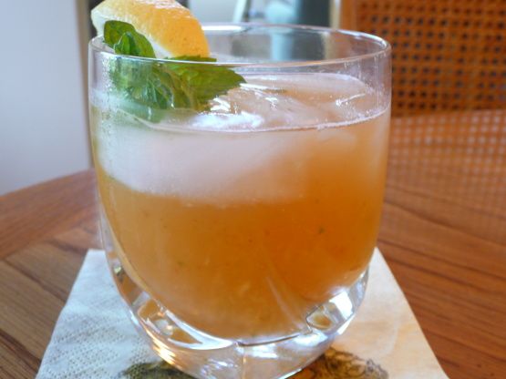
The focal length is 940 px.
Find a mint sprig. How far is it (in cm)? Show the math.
Location: (162, 76)
Endpoints: (104, 39), (222, 94)
Apparent span = sqrt((222 - 104)**2 + (94 - 39)**2) = 130 px
Physical span ~ 3.3 cm
Depth = focal length * physical span / apparent span = 940 * 3.3 / 130 = 23.9 cm
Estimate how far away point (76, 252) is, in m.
0.344
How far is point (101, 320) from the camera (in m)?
0.301
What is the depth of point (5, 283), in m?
0.320
